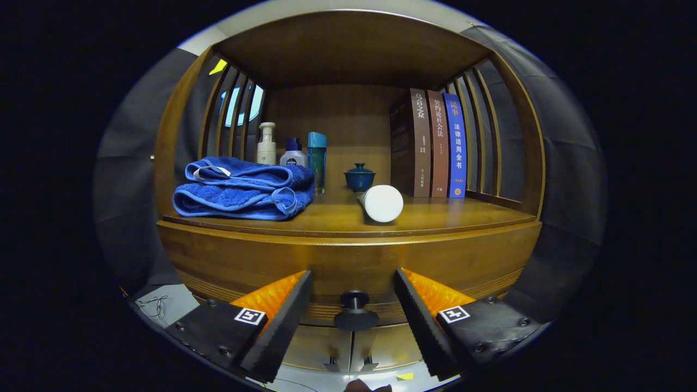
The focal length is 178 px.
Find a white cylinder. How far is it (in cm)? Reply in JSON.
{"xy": [381, 202], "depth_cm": 16.3}
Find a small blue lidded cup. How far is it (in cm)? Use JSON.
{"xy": [359, 176], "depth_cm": 37.3}
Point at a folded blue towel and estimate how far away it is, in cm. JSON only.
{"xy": [242, 188], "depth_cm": 16.8}
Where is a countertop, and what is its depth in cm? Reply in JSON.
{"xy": [436, 220], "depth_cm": 17.2}
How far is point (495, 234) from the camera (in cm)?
13.2
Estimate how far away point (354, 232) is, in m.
0.143
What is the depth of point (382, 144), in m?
0.472
